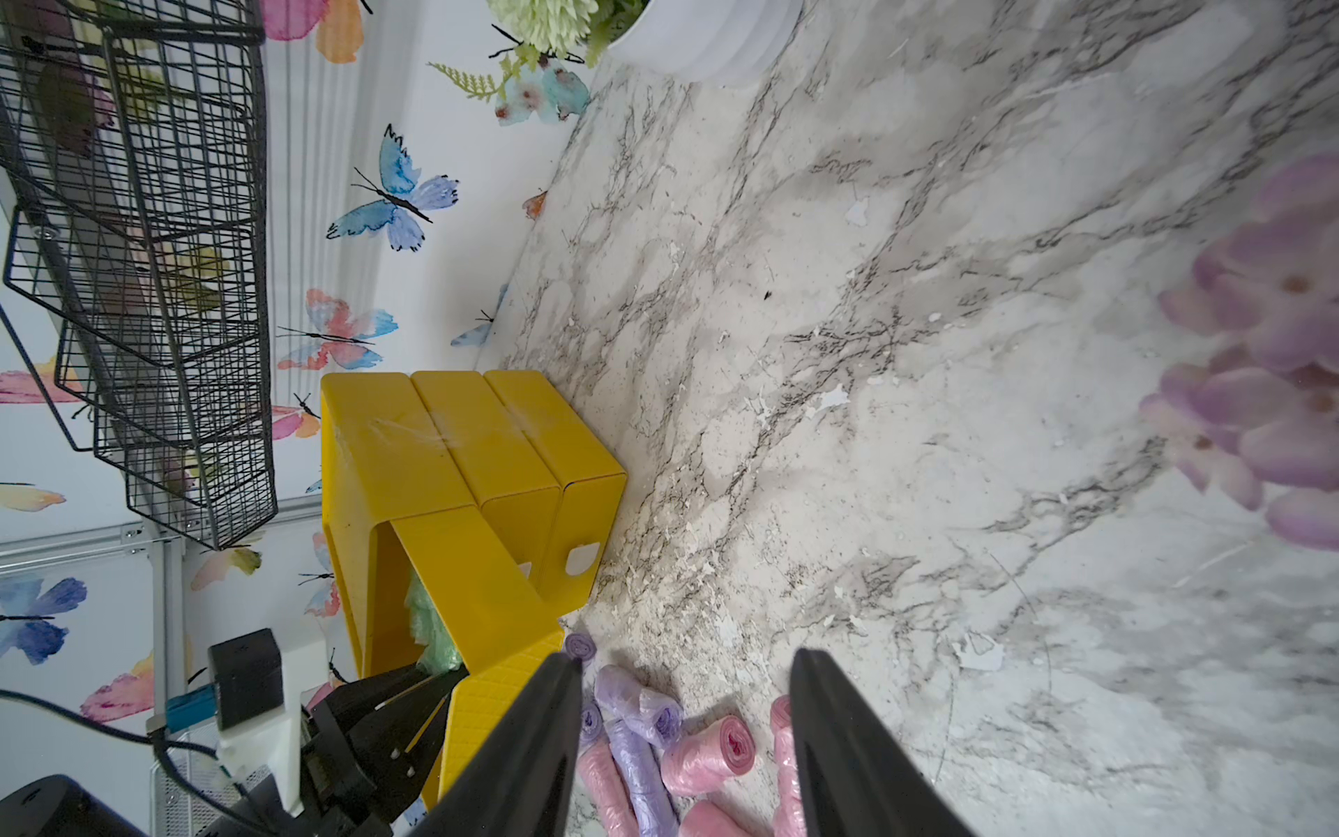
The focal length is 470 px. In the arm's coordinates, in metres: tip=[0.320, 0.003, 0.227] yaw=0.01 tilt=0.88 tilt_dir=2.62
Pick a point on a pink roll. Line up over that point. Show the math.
Pink roll: at (708, 757)
Where the gripper would land: (981, 499)
Offset right in the image ~ -0.171 m
Offset up in the image ~ -0.218 m
Image right, in the arm's axes = (cos(yaw), sin(yaw)) = (cos(0.01), sin(0.01)) = (1.000, 0.010)
Image up, in the arm's axes = (-sin(yaw), cos(yaw)) = (-0.010, 1.000)
Move = offset right * image right + offset up * image up = -0.171 * (1.000, 0.010) + (-0.218) * (-0.010, 1.000) = (-0.169, -0.220) m
Target = tip + move = (0.320, 0.003) + (-0.169, -0.220) = (0.151, -0.217) m
Distance to move = sqrt((-0.169)**2 + (-0.220)**2) = 0.277 m
Lined up before moving (within 0.02 m)? 0.277 >= 0.02, so no
